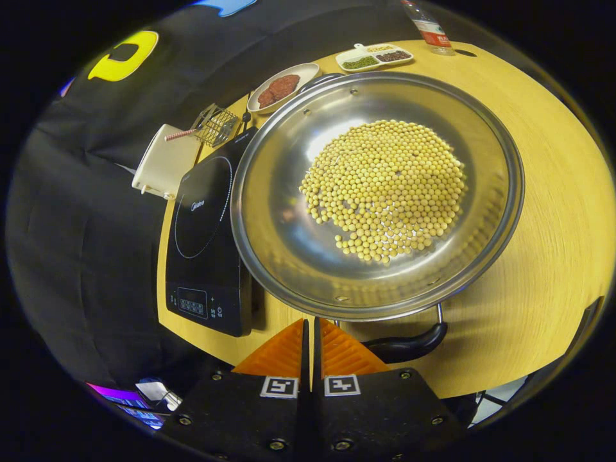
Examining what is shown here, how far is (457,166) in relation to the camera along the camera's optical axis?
141 mm

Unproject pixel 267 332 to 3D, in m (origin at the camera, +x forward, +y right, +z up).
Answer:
(0.221, -0.050, -0.142)

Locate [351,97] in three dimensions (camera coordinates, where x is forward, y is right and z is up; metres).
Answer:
(0.186, 0.050, 0.176)

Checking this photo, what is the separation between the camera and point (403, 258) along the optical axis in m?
0.15

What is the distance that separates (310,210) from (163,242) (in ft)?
1.58

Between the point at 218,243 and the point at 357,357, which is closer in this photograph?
the point at 357,357

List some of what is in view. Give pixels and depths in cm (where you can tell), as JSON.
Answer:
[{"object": "cooktop", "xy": [203, 224], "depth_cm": 26.9}, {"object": "worktop", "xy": [551, 244]}, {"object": "bean-filled pot", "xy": [281, 212], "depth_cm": 21.7}]

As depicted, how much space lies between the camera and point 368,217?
181mm

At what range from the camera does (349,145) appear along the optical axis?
20.9cm

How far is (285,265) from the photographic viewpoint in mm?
178

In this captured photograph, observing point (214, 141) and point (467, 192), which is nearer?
point (467, 192)

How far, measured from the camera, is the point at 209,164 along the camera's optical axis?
0.31m

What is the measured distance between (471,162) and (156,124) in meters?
0.85

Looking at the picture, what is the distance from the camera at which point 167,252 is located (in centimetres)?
32.1

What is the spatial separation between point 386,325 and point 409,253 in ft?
0.26

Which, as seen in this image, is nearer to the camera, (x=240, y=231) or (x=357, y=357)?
(x=357, y=357)

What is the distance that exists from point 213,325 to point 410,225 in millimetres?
251

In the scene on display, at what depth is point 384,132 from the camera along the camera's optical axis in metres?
0.19
